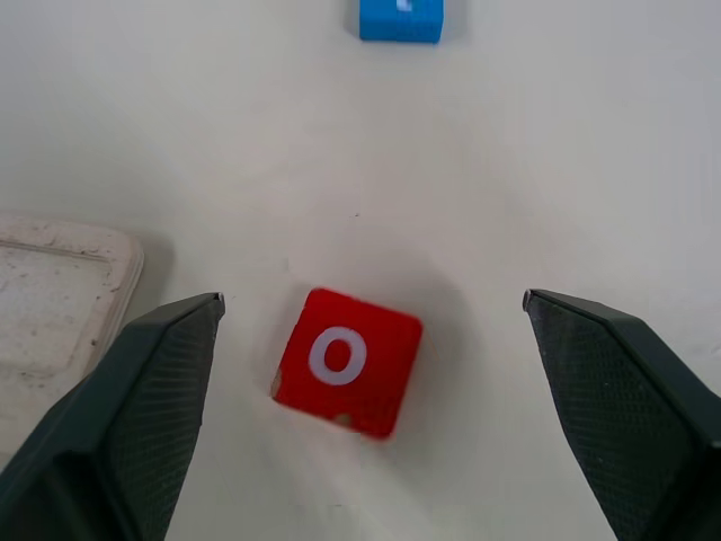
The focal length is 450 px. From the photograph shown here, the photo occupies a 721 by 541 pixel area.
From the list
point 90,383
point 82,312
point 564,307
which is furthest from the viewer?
point 82,312

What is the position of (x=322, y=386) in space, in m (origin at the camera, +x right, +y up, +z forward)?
(-0.008, -0.030, 0.114)

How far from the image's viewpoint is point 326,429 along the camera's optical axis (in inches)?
4.77

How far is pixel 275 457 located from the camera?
118 millimetres

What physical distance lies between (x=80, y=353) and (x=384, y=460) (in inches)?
3.54

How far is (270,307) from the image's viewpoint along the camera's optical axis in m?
0.13

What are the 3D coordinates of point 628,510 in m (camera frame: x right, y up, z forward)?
(0.042, -0.037, 0.067)

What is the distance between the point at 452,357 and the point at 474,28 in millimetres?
134

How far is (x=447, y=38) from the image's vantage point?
0.579 ft

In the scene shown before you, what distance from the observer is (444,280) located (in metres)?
0.14

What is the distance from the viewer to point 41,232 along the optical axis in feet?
0.46

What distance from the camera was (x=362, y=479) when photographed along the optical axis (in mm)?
118

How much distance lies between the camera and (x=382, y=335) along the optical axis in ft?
0.39

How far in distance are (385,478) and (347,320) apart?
0.141 ft

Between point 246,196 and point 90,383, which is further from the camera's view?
point 246,196

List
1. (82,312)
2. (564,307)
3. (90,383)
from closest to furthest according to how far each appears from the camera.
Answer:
(90,383) → (564,307) → (82,312)

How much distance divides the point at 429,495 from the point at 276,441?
4.3 centimetres

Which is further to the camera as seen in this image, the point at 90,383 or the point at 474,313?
the point at 474,313

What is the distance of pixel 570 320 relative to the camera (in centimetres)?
8.5

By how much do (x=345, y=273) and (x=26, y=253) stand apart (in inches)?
3.94

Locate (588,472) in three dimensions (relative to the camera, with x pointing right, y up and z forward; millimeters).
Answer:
(41, -35, 77)

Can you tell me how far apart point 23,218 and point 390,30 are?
0.483 ft

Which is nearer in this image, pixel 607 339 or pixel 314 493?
pixel 607 339
